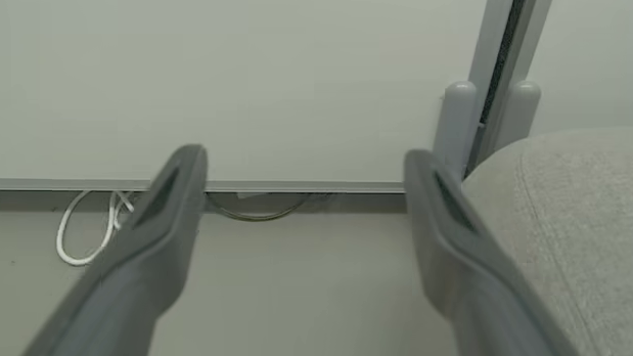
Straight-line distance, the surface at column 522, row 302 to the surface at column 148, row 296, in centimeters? 5.6 cm
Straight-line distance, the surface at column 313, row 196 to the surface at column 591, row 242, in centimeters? 55.8 cm
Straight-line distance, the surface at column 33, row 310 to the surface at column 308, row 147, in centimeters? 39.5 cm
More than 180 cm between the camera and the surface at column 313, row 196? No
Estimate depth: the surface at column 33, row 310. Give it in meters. 0.614 m
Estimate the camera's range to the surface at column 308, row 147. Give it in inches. 26.0 in
